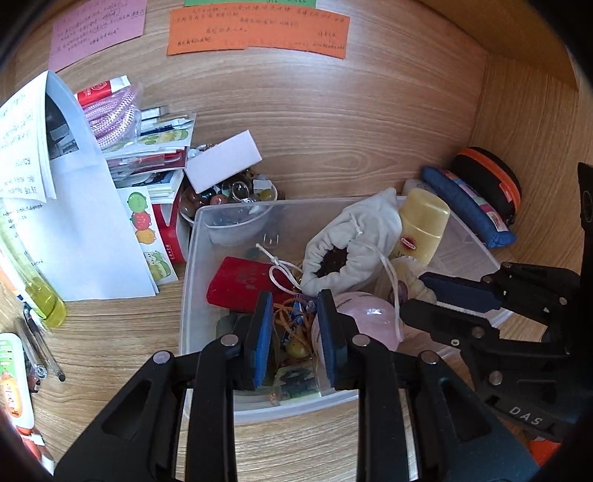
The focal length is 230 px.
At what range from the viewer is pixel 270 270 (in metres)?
0.178

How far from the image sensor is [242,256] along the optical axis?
0.231 metres

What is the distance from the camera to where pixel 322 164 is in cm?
30.6

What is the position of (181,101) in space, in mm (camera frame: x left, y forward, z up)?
(128, 195, 154)

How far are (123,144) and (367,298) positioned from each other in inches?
8.31

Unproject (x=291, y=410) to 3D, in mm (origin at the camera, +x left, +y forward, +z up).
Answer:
(2, 79, -73)

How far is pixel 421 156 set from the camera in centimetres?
34.5

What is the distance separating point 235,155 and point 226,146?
1.2 cm

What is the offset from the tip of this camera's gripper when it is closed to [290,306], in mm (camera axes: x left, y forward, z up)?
(4, 33, -14)

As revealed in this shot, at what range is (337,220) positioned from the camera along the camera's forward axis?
18.3cm

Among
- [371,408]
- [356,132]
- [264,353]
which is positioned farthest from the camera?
[356,132]

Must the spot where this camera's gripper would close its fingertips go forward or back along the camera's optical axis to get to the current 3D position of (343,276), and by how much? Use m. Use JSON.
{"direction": "forward", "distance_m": 0.029}

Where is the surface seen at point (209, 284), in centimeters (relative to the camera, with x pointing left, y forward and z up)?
(6.5, 16.0, -3.3)

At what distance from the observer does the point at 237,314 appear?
0.499 feet

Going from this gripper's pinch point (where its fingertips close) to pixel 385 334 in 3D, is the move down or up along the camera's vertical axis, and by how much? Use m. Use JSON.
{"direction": "down", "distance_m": 0.026}

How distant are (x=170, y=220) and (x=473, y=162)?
1.480 ft

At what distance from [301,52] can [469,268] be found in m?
0.298

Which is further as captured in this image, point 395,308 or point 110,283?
point 110,283

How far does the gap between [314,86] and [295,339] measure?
268 mm

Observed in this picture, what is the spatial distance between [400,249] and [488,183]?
26.1cm

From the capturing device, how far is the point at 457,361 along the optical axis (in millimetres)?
156

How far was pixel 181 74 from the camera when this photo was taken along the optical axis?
0.174 m

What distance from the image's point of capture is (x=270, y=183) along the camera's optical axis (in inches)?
9.64

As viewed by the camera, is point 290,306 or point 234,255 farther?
point 234,255

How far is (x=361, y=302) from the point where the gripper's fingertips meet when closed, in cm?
4.1

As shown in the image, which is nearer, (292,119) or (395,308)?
(395,308)

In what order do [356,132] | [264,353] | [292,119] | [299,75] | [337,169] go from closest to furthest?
[264,353] → [299,75] → [292,119] → [356,132] → [337,169]
